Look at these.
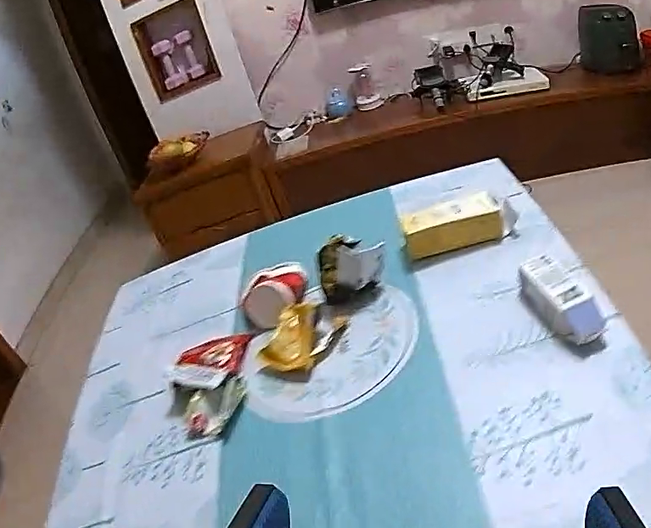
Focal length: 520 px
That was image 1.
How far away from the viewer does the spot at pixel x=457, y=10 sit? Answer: approximately 2.21m
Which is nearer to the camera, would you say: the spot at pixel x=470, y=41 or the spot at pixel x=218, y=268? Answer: the spot at pixel x=218, y=268
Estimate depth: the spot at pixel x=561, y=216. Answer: approximately 1.89m
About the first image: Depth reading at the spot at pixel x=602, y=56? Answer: approximately 2.03m
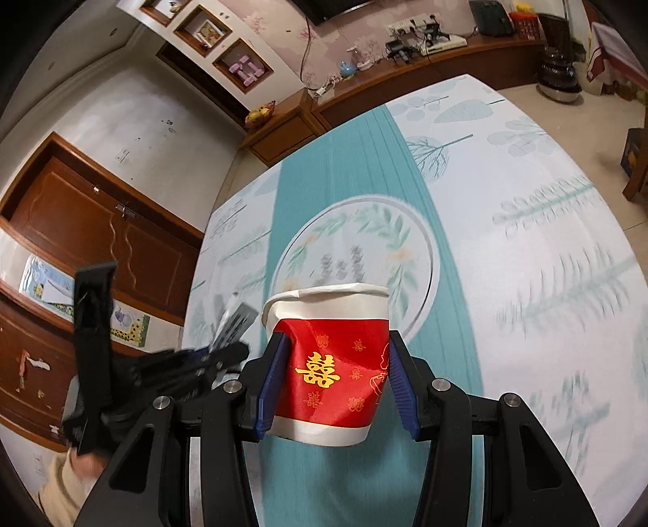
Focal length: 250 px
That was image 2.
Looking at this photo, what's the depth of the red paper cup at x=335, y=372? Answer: approximately 0.12m
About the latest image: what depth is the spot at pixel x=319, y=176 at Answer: approximately 0.38m
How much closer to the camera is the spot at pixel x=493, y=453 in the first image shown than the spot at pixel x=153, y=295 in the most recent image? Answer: 1.34m
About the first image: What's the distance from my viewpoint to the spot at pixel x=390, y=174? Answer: approximately 2.18m
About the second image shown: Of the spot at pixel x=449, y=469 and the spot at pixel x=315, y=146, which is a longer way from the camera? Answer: the spot at pixel x=315, y=146
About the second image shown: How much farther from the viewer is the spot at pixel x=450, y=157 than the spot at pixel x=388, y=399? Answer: approximately 0.07m
